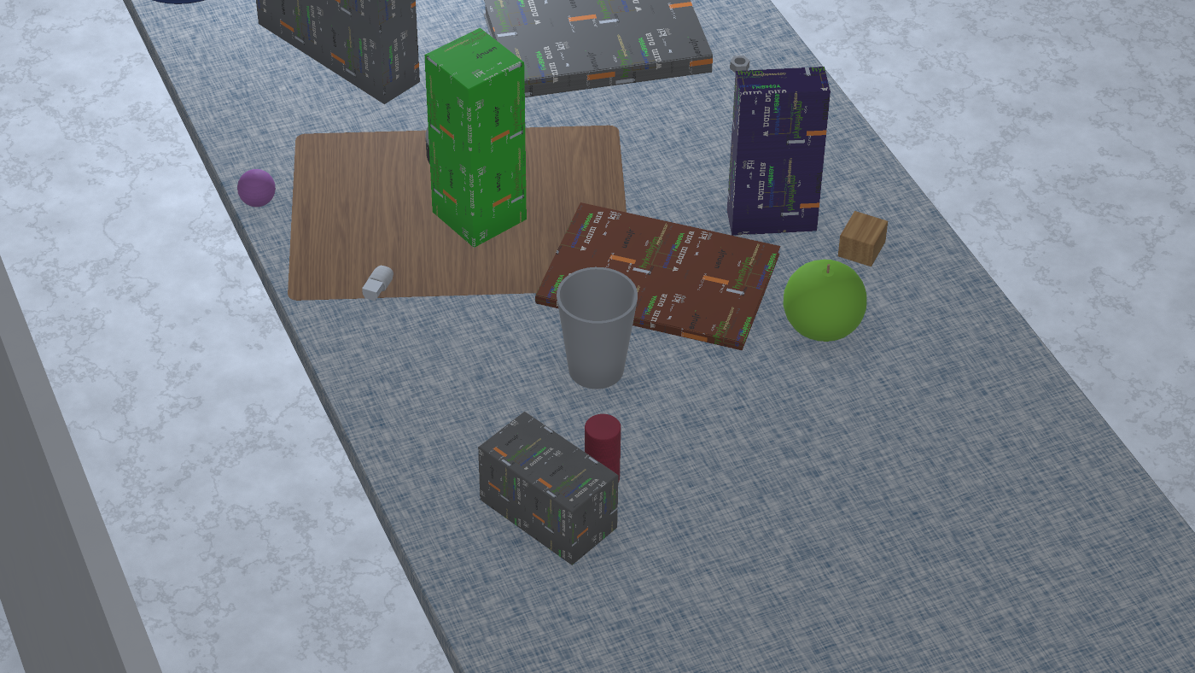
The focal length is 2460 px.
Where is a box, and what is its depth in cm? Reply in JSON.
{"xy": [778, 149], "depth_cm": 248.8}
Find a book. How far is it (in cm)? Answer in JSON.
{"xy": [599, 41], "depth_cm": 275.6}
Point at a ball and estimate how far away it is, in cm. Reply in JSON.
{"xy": [256, 188], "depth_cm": 256.3}
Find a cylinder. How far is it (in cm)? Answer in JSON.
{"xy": [603, 441], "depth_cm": 226.3}
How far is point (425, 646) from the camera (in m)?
2.971
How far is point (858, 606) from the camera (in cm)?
221.7
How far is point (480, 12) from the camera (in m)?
2.833
